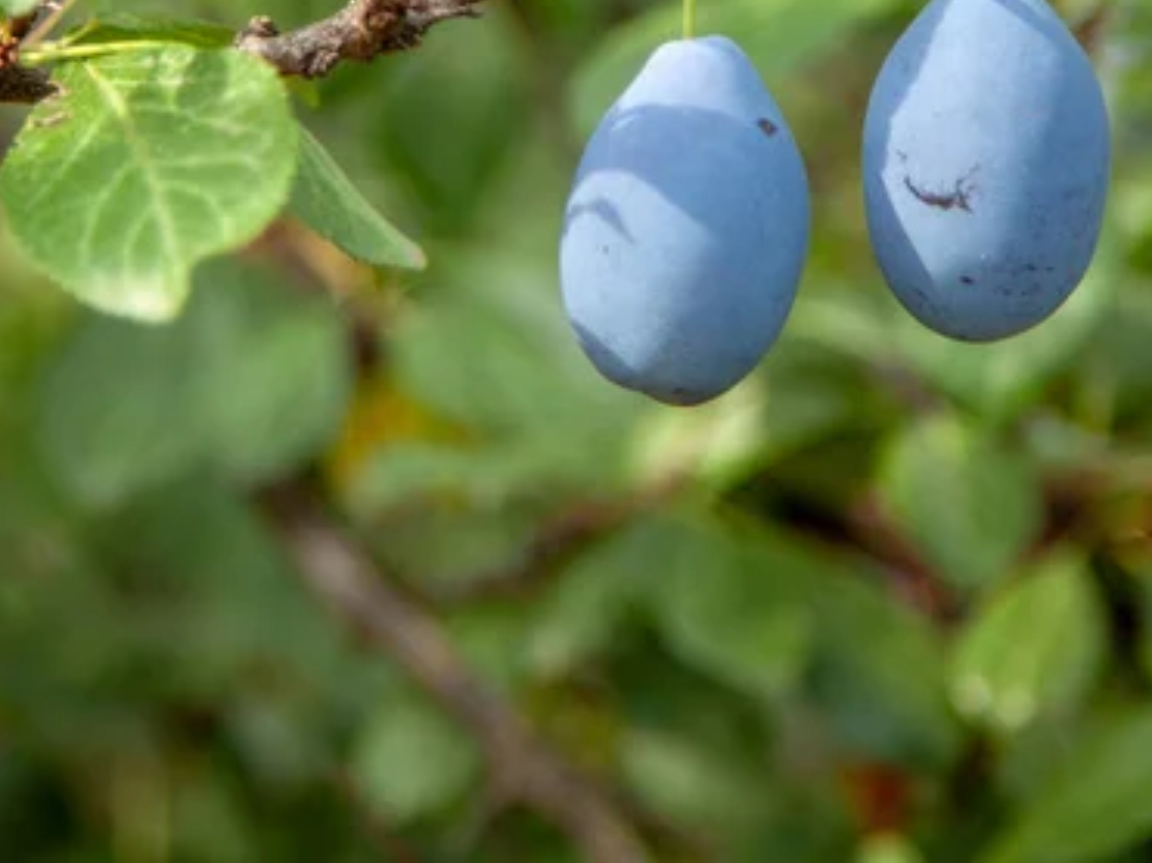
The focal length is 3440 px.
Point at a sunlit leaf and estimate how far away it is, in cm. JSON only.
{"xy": [147, 172], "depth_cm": 36.4}
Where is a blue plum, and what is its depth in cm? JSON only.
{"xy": [684, 228], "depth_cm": 38.8}
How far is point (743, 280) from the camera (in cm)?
38.9
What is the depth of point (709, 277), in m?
0.39
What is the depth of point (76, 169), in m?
0.37
